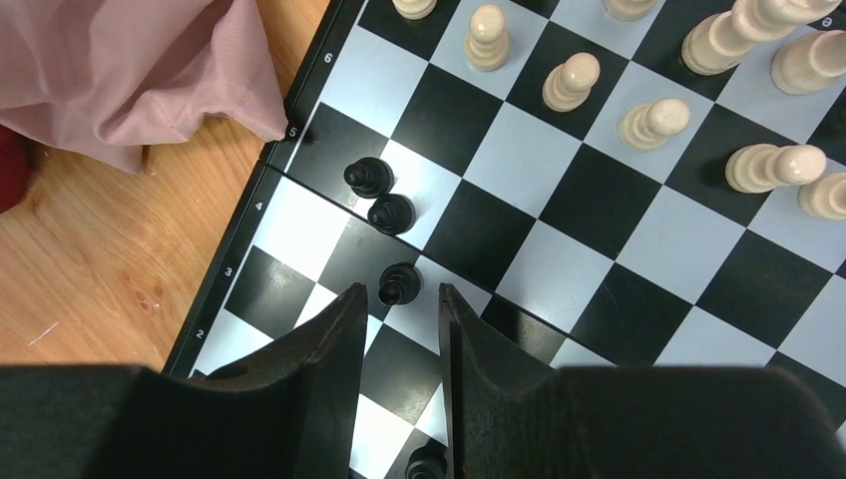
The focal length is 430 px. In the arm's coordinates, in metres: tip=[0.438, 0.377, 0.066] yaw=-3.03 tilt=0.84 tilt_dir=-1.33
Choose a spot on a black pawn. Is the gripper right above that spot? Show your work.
Black pawn: at (368, 177)
Going straight down, the gripper lands at: (407, 288)
Error right in the image ≈ -0.014 m
Error up in the image ≈ 0.041 m
Image right, in the arm's axes = (cos(yaw), sin(yaw)) = (cos(-3.03), sin(-3.03)) = (-0.994, -0.111)
Image up, in the arm's axes = (-sin(yaw), cos(yaw)) = (0.111, -0.994)
Move = error right × image right + error up × image up = -0.014 × (-0.994, -0.111) + 0.041 × (0.111, -0.994) = (0.018, -0.039) m
Target = tip + move = (0.438, 0.377) + (0.018, -0.039) = (0.456, 0.338) m
Distance to move = √(0.018² + (-0.039)²) = 0.043 m
Lined up (within 0.02 m)? 0.043 ≥ 0.02, so no
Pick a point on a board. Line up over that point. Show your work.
Board: at (627, 264)
Going straight down, the gripper lands at: (407, 288)
Error right in the image ≈ 0.080 m
Error up in the image ≈ 0.009 m
Image right, in the arm's axes = (cos(yaw), sin(yaw)) = (cos(-3.03), sin(-3.03)) = (-0.994, -0.111)
Image up, in the arm's axes = (-sin(yaw), cos(yaw)) = (0.111, -0.994)
Move = error right × image right + error up × image up = 0.080 × (-0.994, -0.111) + 0.009 × (0.111, -0.994) = (-0.079, -0.018) m
Target = tip + move = (0.438, 0.377) + (-0.079, -0.018) = (0.359, 0.359) m
Distance to move = √((-0.079)² + (-0.018)²) = 0.081 m
Lined up before moving (within 0.02 m)? 0.081 ≥ 0.02, so no
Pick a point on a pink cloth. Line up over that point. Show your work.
Pink cloth: at (122, 69)
Going straight down, the gripper lands at: (407, 288)
Error right in the image ≈ -0.101 m
Error up in the image ≈ 0.079 m
Image right, in the arm's axes = (cos(yaw), sin(yaw)) = (cos(-3.03), sin(-3.03)) = (-0.994, -0.111)
Image up, in the arm's axes = (-sin(yaw), cos(yaw)) = (0.111, -0.994)
Move = error right × image right + error up × image up = -0.101 × (-0.994, -0.111) + 0.079 × (0.111, -0.994) = (0.109, -0.067) m
Target = tip + move = (0.438, 0.377) + (0.109, -0.067) = (0.547, 0.310) m
Distance to move = √(0.109² + (-0.067)²) = 0.128 m
Lined up before moving (within 0.02 m)? 0.128 ≥ 0.02, so no
